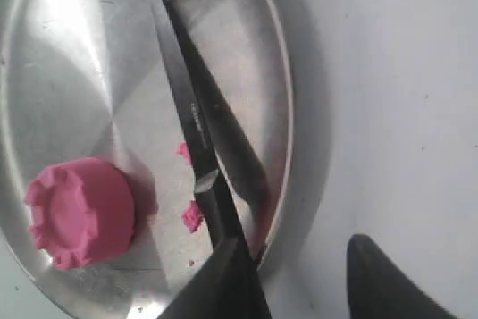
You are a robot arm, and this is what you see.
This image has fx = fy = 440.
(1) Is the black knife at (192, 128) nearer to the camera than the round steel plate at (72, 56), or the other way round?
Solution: black knife
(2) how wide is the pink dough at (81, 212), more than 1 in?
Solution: yes
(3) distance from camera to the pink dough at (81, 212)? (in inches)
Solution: 9.9
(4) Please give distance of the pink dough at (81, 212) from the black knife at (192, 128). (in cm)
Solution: 8.3
